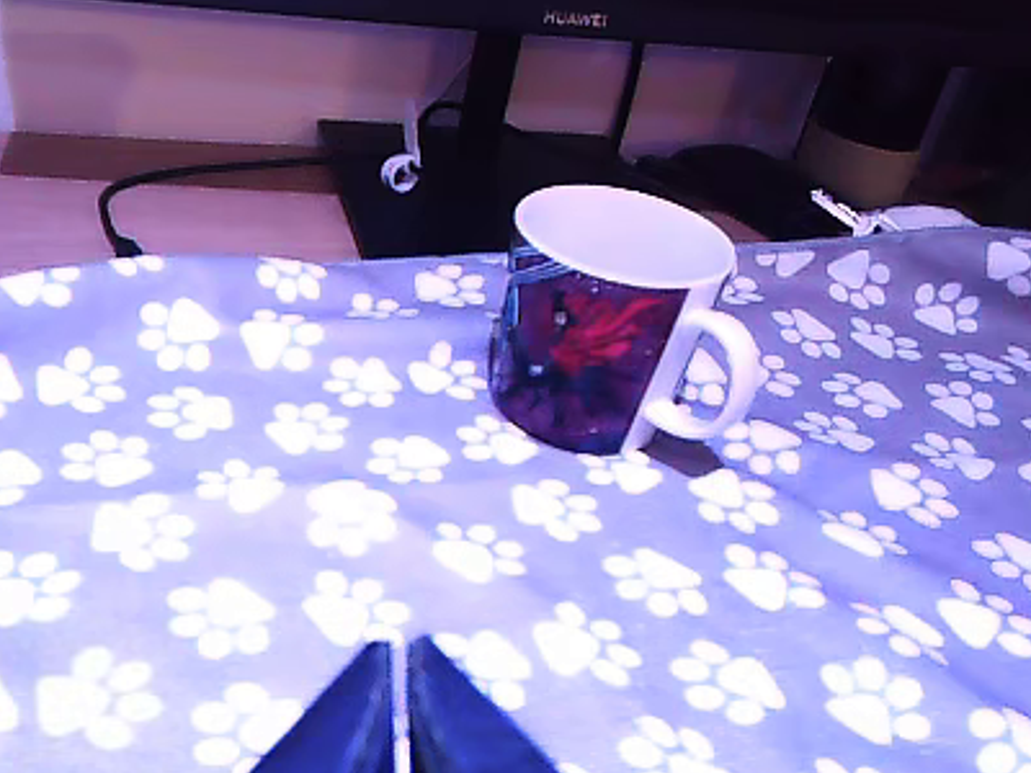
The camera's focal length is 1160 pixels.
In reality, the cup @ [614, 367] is 84 mm wide.
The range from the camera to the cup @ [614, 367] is 416 mm.
